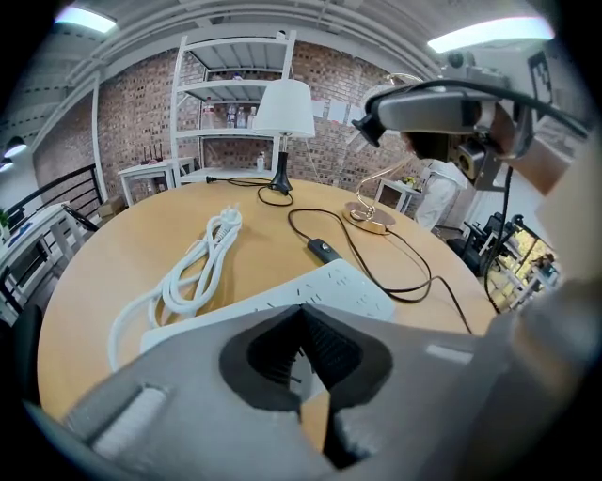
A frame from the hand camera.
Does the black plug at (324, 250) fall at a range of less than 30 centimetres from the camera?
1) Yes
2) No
1
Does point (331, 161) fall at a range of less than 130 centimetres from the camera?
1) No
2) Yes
1
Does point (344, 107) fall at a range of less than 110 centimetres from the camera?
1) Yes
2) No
2
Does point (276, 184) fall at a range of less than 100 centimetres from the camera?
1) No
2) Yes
2
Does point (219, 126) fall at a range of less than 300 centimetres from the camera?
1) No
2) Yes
2
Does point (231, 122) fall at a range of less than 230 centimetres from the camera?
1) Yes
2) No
1
